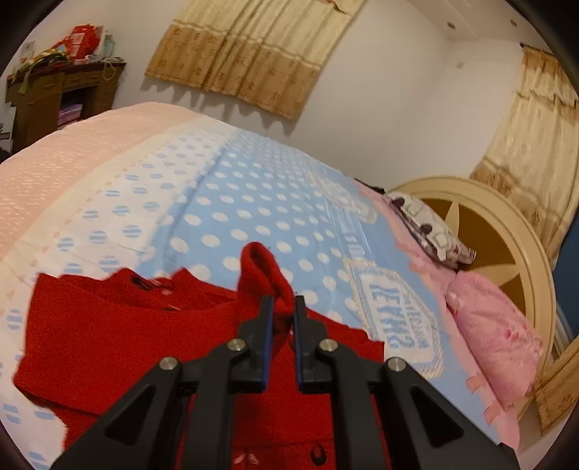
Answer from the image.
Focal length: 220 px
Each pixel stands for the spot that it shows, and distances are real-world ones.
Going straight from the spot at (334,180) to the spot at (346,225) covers 45 cm.
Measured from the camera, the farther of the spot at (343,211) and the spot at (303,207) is the spot at (343,211).
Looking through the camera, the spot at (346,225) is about 65 cm away.
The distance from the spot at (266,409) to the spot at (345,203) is 75 cm.
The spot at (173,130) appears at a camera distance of 63 cm.
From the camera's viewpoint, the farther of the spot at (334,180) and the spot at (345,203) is the spot at (334,180).
